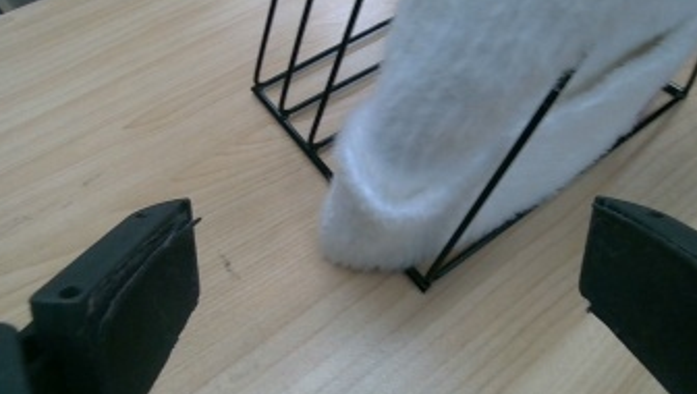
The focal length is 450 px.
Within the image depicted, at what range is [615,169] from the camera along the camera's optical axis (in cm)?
23.0

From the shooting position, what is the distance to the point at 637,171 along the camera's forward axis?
0.750 feet

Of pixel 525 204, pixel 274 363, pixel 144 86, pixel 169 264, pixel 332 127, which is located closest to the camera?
pixel 169 264

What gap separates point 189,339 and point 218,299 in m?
0.020

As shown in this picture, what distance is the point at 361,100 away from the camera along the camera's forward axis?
0.884ft

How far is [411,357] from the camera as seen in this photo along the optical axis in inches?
7.33

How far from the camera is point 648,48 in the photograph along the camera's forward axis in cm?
17.5

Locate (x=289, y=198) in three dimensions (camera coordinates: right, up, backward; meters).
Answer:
(-0.031, 0.000, -0.231)

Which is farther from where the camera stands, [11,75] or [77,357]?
[11,75]

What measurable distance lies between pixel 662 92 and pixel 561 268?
13.3cm

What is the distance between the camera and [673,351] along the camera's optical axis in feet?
0.248

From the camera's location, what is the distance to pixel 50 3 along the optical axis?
34.7 centimetres

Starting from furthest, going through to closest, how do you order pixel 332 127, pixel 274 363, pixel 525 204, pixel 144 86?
1. pixel 144 86
2. pixel 332 127
3. pixel 525 204
4. pixel 274 363

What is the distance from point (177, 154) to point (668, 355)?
0.236 metres

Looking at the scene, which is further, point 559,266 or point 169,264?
point 559,266

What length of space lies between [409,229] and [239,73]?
6.78 inches

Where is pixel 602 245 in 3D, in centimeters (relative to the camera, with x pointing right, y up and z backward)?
(5.1, -1.0, -9.1)

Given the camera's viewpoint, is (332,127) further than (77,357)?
Yes

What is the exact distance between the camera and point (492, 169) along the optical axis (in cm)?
16.2

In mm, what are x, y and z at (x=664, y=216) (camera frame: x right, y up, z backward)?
(57, -4, -82)

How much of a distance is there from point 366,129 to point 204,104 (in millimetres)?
155

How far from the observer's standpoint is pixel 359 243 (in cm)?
18.6

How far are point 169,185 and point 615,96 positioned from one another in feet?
0.705
